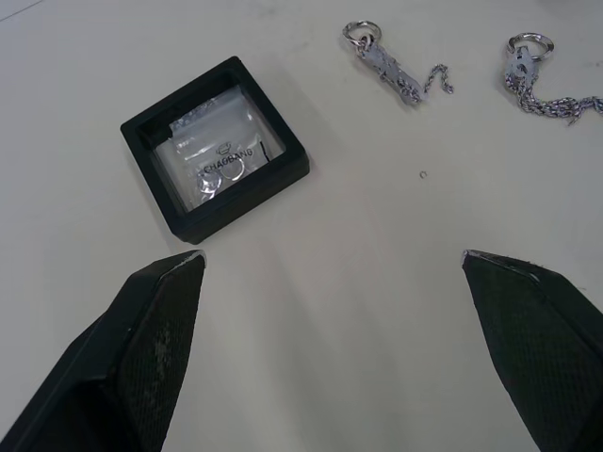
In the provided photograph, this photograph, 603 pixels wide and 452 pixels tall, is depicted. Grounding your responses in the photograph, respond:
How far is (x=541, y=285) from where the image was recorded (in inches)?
2.84

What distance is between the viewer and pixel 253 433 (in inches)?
5.58

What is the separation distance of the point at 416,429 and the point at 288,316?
63mm

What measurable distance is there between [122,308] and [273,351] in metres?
0.096

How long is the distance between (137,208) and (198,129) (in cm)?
5.1

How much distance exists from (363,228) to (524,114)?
0.299ft

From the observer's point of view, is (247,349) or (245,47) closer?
(247,349)

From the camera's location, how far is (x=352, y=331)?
0.494 feet

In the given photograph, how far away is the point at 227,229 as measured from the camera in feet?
0.573

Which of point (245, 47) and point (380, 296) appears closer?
point (380, 296)

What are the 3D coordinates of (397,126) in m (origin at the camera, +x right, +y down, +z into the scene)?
(0.046, -0.047, 0.177)

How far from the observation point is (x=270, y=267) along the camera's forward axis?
0.165 metres

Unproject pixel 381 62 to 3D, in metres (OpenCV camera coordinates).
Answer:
(0.041, -0.082, 0.188)

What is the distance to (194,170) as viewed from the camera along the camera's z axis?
186 millimetres

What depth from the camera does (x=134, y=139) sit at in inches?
7.08

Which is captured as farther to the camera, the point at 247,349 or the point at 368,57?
the point at 368,57

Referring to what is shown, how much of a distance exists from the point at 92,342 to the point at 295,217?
0.383 ft

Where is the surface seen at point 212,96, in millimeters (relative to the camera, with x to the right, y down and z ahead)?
(-45, -65, 190)

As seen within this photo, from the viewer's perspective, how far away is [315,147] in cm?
18.1

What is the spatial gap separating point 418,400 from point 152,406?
103 mm

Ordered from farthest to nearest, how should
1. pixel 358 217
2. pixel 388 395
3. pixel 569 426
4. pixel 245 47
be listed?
pixel 245 47, pixel 358 217, pixel 388 395, pixel 569 426

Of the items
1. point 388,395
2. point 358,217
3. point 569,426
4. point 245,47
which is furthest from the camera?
point 245,47

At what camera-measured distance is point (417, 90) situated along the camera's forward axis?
17.9 centimetres
